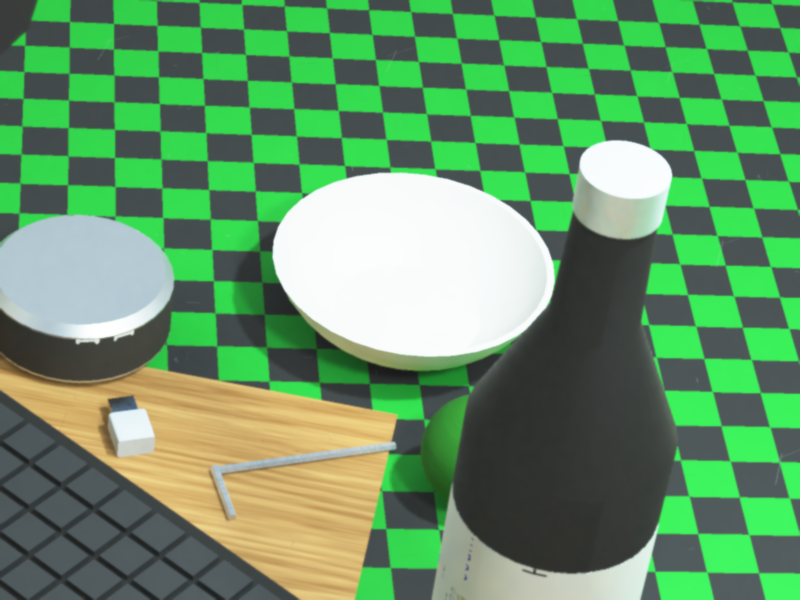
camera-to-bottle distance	901 millimetres.
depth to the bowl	1278 millimetres.
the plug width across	18 millimetres.
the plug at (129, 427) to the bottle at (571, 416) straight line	318 millimetres.
